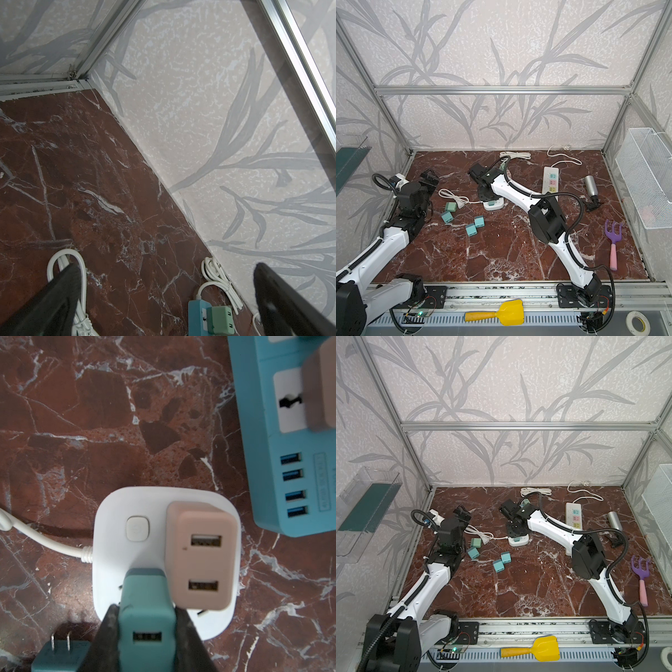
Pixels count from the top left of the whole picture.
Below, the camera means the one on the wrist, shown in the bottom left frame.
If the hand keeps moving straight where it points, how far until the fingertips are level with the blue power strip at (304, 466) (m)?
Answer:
0.052 metres.
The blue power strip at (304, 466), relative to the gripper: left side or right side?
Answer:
The answer is right.
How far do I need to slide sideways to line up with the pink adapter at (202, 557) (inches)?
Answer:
I'd say 1.0 inches right.
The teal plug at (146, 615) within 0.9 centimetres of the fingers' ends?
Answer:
No
